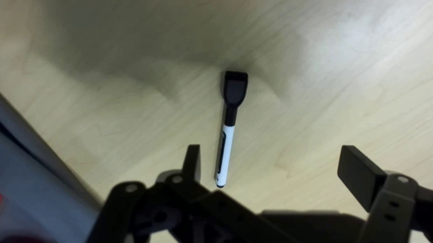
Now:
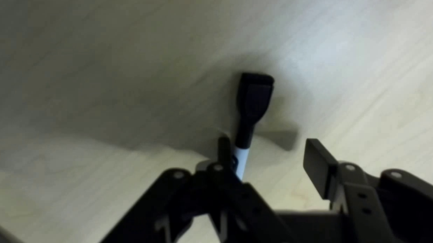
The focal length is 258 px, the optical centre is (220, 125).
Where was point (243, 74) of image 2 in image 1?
[226, 72]
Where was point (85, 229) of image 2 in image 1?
[123, 177]
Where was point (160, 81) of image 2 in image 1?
[169, 77]
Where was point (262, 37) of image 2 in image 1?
[239, 46]
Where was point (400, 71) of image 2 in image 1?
[358, 69]
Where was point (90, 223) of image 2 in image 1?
[126, 173]
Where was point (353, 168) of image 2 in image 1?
on the gripper
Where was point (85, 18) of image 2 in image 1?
[121, 37]
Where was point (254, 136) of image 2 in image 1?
[237, 116]
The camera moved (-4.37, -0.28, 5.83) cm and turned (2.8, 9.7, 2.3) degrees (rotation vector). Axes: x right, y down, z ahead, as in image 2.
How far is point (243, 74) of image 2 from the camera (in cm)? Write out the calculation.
Match in image 1: (226, 72)
Lens distortion: small
Without the rotation = (226, 72) rotated by (-2.8, -9.7, -2.3) degrees = (180, 85)
Disparity in x = 180 - 243 = -63 px
Pixels from centre = 180 - 220 = -40 px
Depth = (focal length * move right - pixels from centre * move ahead) / disparity = (258 * (-4.37) - (-40) * 5.83) / (-63) = (-1127.46 - (-233.2)) / (-63) = -894.26 / (-63) = 14.2 cm
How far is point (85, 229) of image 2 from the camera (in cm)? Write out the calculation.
Match in image 1: (123, 177)
Lens distortion: small
Without the rotation = (123, 177) rotated by (-2.8, -9.7, -2.3) degrees = (70, 200)
Disparity in y = 200 - 229 = -29 px
Pixels from centre = 200 - 125 = 75 px
Depth = (focal length * move down - pixels from centre * move ahead) / disparity = (258 * (-0.28) - 75 * 5.83) / (-29) = (-72.24 - 437.25) / (-29) = -509.49 / (-29) = 17.6 cm
